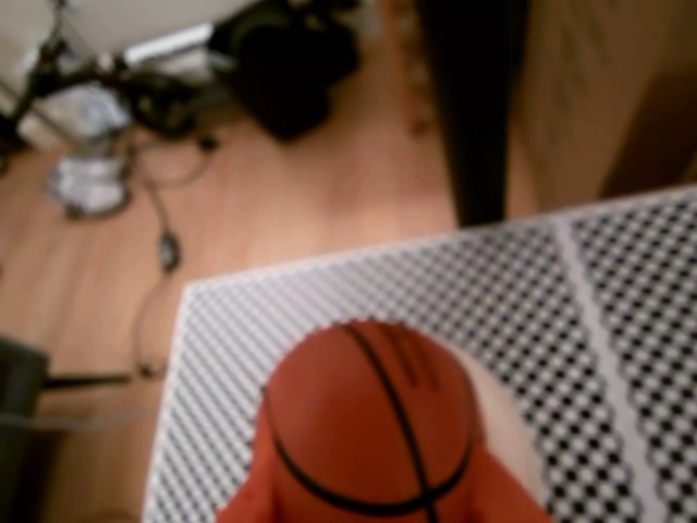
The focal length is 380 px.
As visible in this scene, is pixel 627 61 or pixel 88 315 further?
pixel 88 315

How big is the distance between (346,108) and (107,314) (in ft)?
2.902

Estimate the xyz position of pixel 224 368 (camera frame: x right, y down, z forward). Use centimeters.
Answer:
(-8.4, 7.1, 26.3)

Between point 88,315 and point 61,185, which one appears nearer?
point 88,315

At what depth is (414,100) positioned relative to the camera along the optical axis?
97.7 cm

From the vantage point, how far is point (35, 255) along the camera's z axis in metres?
1.263

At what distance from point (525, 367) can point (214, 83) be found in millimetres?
1227

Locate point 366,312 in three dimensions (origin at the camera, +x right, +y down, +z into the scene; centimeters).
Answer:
(1.3, 3.0, 24.8)

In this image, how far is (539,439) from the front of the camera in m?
0.189

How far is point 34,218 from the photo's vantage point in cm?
135.4

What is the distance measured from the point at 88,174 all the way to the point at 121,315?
540 millimetres

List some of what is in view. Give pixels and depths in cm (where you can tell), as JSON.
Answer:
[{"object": "dark post", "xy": [474, 108], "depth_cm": 17.7}, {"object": "cup", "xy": [505, 418]}, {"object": "basketball", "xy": [369, 418]}, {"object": "checkered table", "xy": [611, 327], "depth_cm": 20.0}, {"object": "wooden floor", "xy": [316, 206], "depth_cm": 97.4}]

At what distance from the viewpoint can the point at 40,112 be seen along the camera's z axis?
1146 mm

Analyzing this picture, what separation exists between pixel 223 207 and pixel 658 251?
1.024 m

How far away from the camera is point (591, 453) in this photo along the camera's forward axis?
0.179m

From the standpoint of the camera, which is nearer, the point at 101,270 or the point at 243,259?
the point at 243,259

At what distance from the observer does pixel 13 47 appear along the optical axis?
1067 mm

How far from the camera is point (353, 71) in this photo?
3.729 ft
